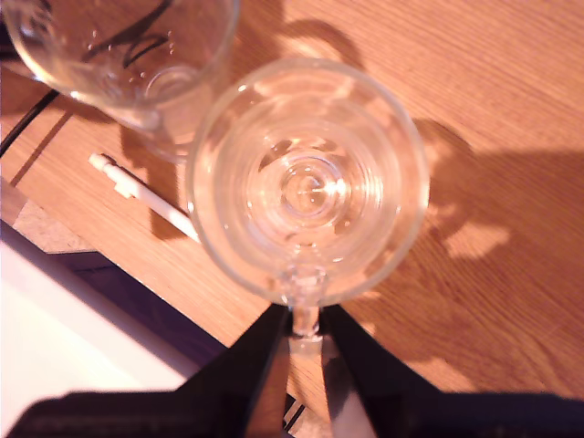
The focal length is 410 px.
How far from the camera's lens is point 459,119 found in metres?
0.219

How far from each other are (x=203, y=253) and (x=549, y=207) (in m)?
0.189

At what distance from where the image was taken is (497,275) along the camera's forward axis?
22.0 centimetres

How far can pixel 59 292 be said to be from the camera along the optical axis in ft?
0.827

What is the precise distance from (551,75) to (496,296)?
0.117 metres

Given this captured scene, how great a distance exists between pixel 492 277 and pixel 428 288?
3.3cm

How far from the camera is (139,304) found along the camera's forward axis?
0.251 m

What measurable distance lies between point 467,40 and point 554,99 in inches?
2.10

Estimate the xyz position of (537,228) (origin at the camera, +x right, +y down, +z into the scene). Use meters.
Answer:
(0.124, 0.005, 0.217)

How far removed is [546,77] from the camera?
8.37 inches

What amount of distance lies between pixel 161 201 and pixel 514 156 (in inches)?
7.57

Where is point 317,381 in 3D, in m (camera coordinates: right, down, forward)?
(0.011, 0.093, 0.238)

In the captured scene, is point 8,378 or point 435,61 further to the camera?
point 8,378

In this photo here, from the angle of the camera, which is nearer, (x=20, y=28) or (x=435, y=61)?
(x=20, y=28)

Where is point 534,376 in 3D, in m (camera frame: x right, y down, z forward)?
(0.125, 0.084, 0.221)

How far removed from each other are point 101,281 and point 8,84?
131 mm

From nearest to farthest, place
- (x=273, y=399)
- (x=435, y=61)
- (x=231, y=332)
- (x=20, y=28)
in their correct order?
(x=273, y=399), (x=20, y=28), (x=435, y=61), (x=231, y=332)

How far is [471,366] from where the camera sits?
0.225 metres

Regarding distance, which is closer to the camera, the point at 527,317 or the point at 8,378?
the point at 527,317

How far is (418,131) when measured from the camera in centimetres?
22.1

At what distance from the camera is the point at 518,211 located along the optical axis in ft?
0.713

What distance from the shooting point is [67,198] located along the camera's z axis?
0.820 ft

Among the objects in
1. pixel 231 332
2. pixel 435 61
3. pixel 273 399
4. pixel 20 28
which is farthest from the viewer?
pixel 231 332
